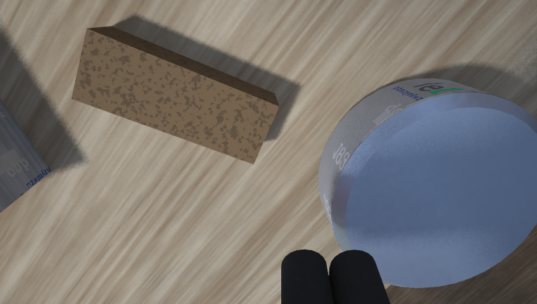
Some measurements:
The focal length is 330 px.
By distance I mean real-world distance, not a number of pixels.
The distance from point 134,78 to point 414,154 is 9.9 centimetres.
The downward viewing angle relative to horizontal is 67 degrees.
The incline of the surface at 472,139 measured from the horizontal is 0 degrees.
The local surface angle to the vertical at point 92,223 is 90 degrees.
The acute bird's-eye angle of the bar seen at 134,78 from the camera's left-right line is 23 degrees.
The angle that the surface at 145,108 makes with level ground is 0 degrees.
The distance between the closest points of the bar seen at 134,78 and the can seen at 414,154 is 2.8 centimetres.
